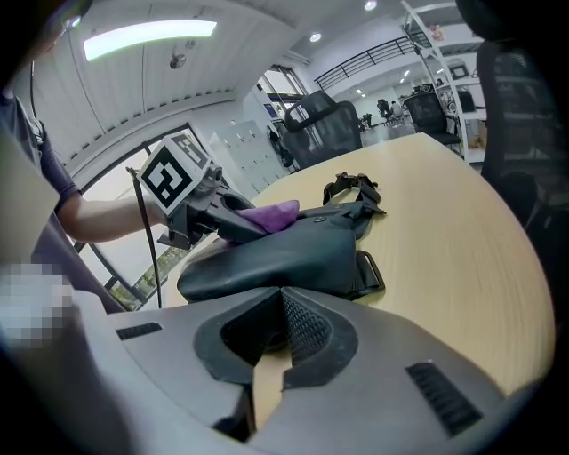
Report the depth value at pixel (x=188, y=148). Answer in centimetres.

13.4 centimetres

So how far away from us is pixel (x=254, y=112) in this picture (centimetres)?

270.7 centimetres

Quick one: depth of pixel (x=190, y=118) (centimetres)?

184.4 centimetres

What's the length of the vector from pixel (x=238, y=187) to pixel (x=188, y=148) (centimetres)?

249.3 centimetres

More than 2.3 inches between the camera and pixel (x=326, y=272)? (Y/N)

Y

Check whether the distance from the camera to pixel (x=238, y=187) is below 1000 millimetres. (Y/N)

N

